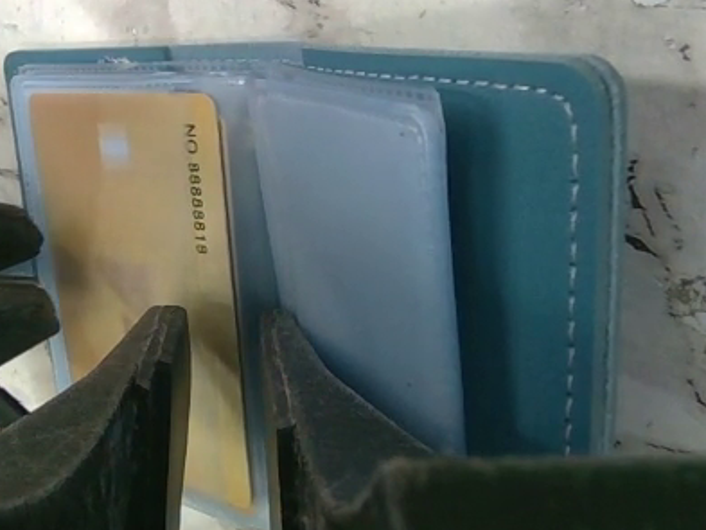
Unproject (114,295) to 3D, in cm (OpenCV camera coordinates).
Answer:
(-5.3, 0.7, 16.7)

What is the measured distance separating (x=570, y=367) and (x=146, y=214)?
8.7cm

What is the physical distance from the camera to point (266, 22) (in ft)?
0.448

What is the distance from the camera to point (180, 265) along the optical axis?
15.2 cm

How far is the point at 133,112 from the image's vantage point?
146mm

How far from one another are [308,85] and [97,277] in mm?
77

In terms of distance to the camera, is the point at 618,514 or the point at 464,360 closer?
the point at 618,514

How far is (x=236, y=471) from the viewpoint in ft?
0.536

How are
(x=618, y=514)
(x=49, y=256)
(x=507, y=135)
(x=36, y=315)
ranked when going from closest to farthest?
1. (x=618, y=514)
2. (x=507, y=135)
3. (x=36, y=315)
4. (x=49, y=256)

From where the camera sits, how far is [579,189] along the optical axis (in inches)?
3.78

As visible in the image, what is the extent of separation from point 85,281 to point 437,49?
3.80 inches

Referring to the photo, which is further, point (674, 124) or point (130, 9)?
point (130, 9)

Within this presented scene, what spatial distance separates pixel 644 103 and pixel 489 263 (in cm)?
2.9

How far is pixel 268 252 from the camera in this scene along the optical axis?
14.0 cm

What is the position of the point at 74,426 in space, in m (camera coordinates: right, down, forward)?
(-0.031, 0.018, 0.085)

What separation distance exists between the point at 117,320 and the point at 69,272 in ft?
0.056

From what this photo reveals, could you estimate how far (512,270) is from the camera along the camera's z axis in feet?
0.345

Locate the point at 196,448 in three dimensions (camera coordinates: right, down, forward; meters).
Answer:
(-0.034, 0.039, 0.166)

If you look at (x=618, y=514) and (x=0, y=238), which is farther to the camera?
(x=0, y=238)

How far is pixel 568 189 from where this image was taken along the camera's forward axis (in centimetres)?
9.6

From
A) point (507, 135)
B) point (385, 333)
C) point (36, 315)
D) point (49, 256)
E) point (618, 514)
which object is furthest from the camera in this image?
point (49, 256)

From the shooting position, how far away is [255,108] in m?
0.129
